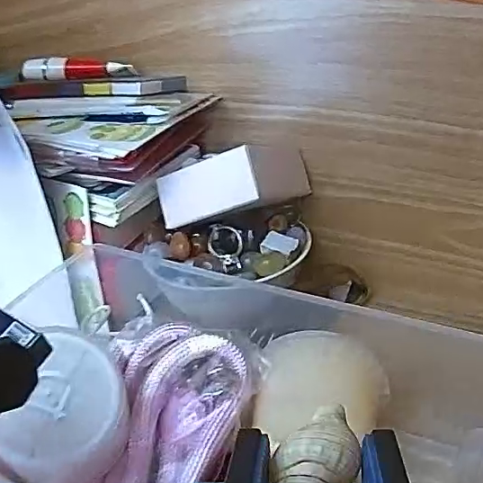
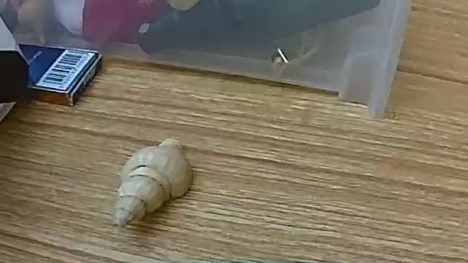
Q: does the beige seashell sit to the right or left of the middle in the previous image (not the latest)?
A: right
